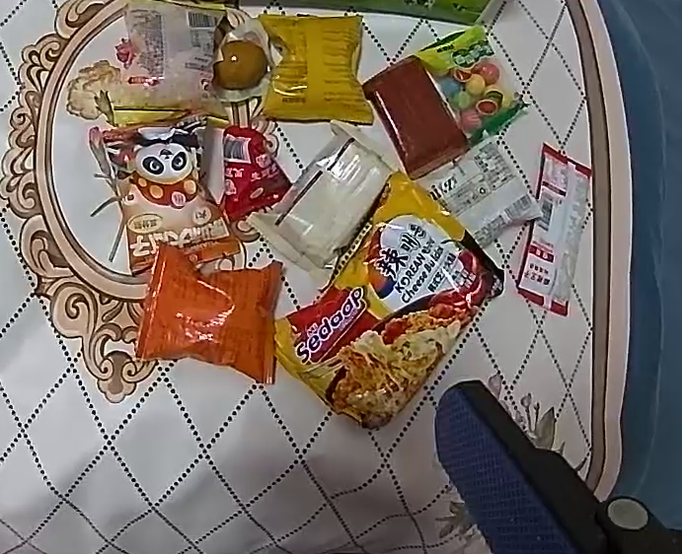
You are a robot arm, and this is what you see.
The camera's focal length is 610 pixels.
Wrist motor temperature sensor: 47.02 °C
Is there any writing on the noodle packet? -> Yes, the noodle packet has writing on it, including the word Sedaap.
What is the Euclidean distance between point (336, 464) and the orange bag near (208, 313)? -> It's about 109 mm.
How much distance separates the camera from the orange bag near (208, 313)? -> Maybe 312 mm.
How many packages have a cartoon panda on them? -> One package has a cartoon panda on it.
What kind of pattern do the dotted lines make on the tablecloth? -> The dotted lines cross to form a diamond lattice.
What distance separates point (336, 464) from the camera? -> I'd say 324 mm.
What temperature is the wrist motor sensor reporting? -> 47.02 °C
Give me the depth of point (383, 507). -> Maybe 334 mm.
